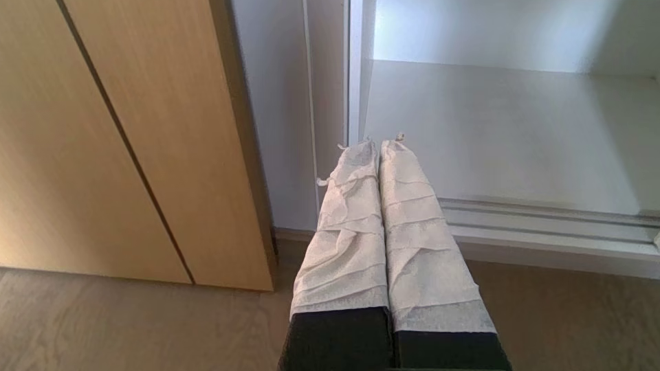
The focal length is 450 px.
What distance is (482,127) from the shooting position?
107.5cm

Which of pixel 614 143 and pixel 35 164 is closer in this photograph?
pixel 35 164

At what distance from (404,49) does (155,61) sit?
35.90 inches

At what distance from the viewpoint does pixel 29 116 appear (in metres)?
0.554

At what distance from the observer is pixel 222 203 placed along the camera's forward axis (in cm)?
64.6

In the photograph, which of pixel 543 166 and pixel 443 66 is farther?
pixel 443 66

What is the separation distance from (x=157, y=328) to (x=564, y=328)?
0.737m

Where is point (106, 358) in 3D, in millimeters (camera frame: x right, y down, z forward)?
(-389, 301, 780)

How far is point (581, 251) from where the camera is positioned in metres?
0.852

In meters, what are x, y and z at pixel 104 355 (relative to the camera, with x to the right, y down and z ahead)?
(-0.394, 0.298, 0.784)

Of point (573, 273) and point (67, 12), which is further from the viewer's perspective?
point (573, 273)

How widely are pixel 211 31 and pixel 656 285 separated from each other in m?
0.936

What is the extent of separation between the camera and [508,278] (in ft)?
2.898

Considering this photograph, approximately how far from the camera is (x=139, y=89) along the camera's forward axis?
50.2 centimetres

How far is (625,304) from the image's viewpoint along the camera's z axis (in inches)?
33.19

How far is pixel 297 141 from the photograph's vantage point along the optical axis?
0.706 m

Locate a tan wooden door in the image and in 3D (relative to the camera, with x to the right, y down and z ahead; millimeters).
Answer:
(62, 97), at (-315, -103, 525)

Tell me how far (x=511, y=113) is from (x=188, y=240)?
82.4 cm
